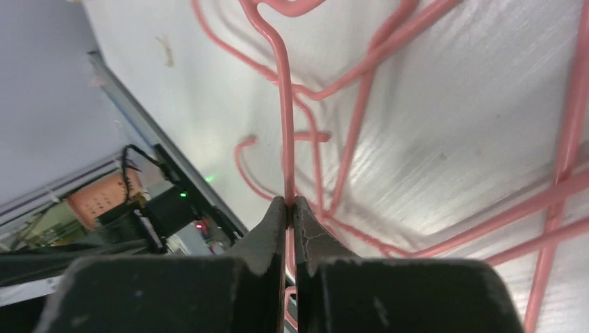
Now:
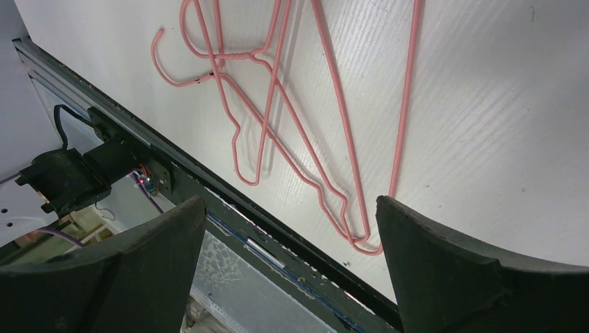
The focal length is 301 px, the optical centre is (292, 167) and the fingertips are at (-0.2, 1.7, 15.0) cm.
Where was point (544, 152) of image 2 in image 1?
out of view
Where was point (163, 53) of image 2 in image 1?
[250, 159]
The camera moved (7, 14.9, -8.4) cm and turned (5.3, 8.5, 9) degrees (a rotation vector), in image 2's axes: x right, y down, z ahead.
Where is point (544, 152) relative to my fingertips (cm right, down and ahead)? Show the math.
In image 1: out of view, so can't triangulate
Depth ≈ 18.0 cm
Right of the camera = (x - centre x) * depth / focal length = (544 - 292) * 18.0 / 301 = 15.1 cm
Down from the camera = (y - centre y) * depth / focal length = (152 - 167) * 18.0 / 301 = -0.9 cm
From the fingertips = (right, down, depth) - fingertips = (15.1, -0.9, 18.0) - (-0.2, 1.7, 15.0) = (15.3, -2.6, 3.0) cm
Would the fingertips close on that exact spot? no
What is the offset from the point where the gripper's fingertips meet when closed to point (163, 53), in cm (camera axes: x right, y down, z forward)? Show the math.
In image 1: (250, 159)
Lens distortion: small
With the camera's turn undone = (250, 159) rotated by (-5.3, -8.5, -9) degrees = (205, 198)
Shift in y = 198 - 53 = 145 px
Pixels from centre = 198 - 167 = 31 px
Depth = (focal length * move down - pixels from centre * move ahead) / shift = (301 * 14.9 - 31 * (-8.4)) / 145 = (4484.9 - (-260.4)) / 145 = 4745.3 / 145 = 32.7 cm
Right of the camera ≈ -14.2 cm
Down from the camera ≈ -12.5 cm
From the fingertips = (right, down, depth) - fingertips = (-14.2, -12.5, 32.7) - (-0.2, 1.7, 15.0) = (-14.0, -14.2, 17.7) cm
Would the fingertips close on that exact spot? no
